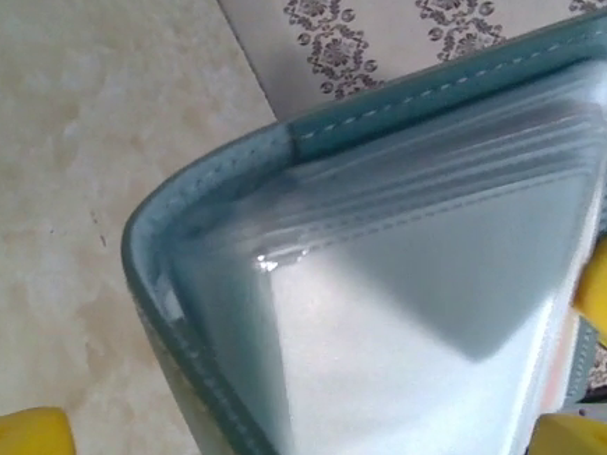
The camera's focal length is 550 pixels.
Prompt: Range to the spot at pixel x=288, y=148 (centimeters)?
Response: 7.8 centimetres.

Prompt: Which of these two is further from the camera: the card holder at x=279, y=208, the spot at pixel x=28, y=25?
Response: The spot at pixel x=28, y=25.

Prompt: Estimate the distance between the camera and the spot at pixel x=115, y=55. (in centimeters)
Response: 37.0 centimetres.

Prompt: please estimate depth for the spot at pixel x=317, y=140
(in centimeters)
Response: 7.9 centimetres.

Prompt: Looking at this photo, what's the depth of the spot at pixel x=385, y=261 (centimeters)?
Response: 9.2 centimetres.

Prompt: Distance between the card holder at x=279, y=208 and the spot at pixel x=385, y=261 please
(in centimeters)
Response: 2.3 centimetres.

